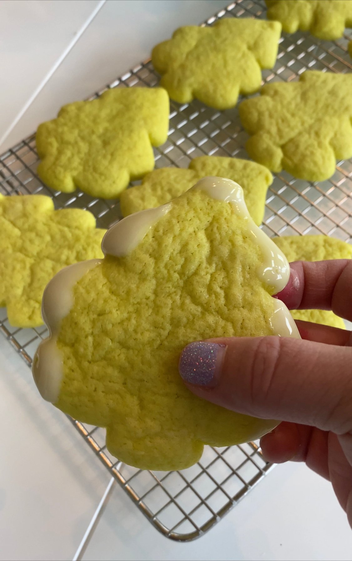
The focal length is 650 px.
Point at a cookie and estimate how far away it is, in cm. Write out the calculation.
Position in the image: (156, 321)
Endpoints: (107, 446), (237, 186)
Size in pixels = √((237 − 107)² + (446 − 186)²) = 291 px
Real size ≈ 8.2 cm
Depth = focal length × real size ÷ size in pixels = 650 × 8.2 ÷ 291 = 18.3 cm
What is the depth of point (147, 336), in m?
0.181
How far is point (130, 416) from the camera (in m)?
0.184
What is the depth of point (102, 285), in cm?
18.6
